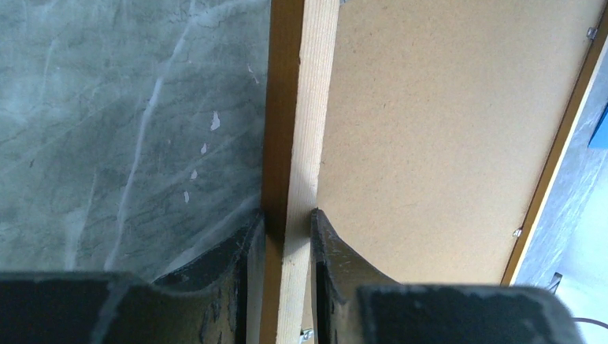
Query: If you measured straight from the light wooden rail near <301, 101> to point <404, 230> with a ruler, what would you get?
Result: 13.2 cm
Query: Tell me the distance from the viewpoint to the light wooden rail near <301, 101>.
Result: 12.3 cm
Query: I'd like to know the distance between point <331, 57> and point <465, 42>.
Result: 10.6 cm
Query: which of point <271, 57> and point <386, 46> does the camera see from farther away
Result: point <386, 46>
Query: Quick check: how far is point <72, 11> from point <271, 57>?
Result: 6.2 cm
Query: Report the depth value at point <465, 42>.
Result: 18.7 cm
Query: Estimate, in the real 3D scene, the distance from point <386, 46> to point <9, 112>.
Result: 13.7 cm
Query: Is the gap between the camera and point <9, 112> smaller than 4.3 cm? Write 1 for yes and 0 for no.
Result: 0
